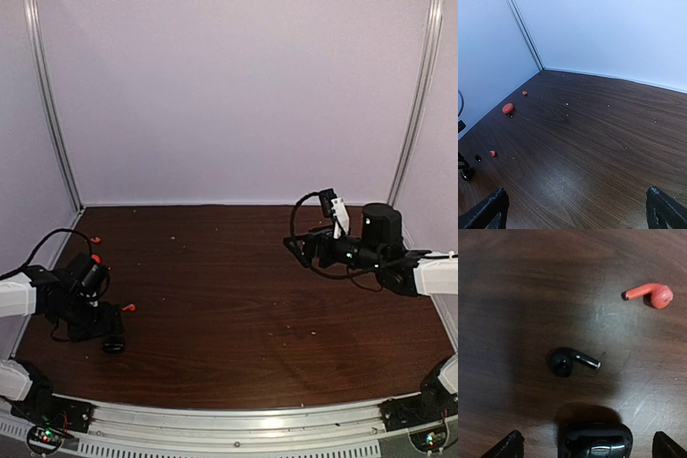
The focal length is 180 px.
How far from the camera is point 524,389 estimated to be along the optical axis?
0.387 feet

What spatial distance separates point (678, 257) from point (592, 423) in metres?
0.143

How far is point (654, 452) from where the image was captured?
8.2 centimetres

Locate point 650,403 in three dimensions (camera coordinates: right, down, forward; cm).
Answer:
(6.1, 4.7, 12.5)

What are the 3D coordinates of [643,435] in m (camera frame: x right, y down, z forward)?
(0.059, 0.078, 0.129)

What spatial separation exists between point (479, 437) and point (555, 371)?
91mm

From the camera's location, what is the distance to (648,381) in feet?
0.403

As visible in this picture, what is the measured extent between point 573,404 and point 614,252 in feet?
0.362

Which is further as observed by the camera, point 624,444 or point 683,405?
point 683,405

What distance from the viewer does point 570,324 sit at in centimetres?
11.5

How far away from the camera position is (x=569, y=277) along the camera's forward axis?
4.39 inches

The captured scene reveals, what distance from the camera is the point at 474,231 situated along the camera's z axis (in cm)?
10.2

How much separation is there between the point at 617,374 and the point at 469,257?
0.446 feet

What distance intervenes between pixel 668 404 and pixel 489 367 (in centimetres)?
14.1

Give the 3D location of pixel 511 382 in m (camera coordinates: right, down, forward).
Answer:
(-0.043, 0.026, 0.117)

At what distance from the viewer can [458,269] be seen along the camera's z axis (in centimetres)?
10.5

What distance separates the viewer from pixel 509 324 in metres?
0.112

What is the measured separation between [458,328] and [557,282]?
77 millimetres

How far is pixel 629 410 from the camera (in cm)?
12.5
